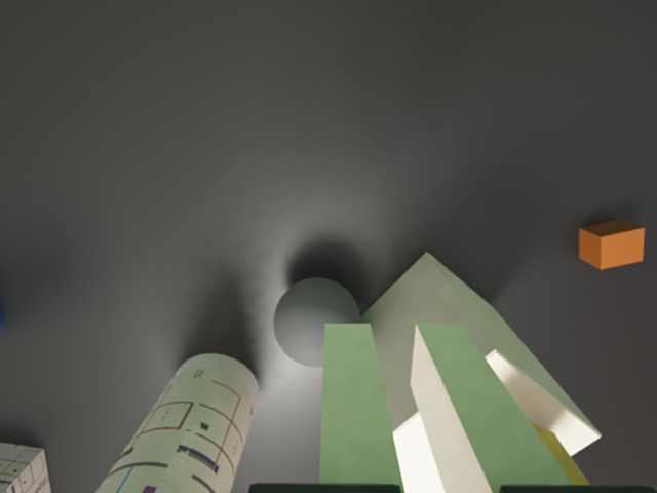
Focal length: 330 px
Does the surface at (358,238) lie beyond 0.11 meters of the camera?
a: No b: Yes
b
whats closer to the camera the surface at (488,106) or the surface at (558,401)
a: the surface at (558,401) b: the surface at (488,106)
a
does the block near (611,243) exceed 0.09 meters in distance from the camera
a: No b: Yes
b
The ball near (310,316) — depth?
a: 0.173 meters b: 0.108 meters
a
